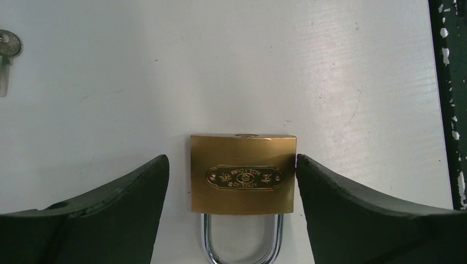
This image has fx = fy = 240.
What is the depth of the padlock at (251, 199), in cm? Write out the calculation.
Real span ≈ 6.6 cm
Endpoints: (191, 199), (293, 199)
Span in the image = 293 − 191 = 102 px
Depth = focal length × real span / span in the image = 240 × 6.6 / 102 = 15.5 cm
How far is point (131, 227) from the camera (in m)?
0.095
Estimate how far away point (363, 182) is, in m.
0.162
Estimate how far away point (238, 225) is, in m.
0.168
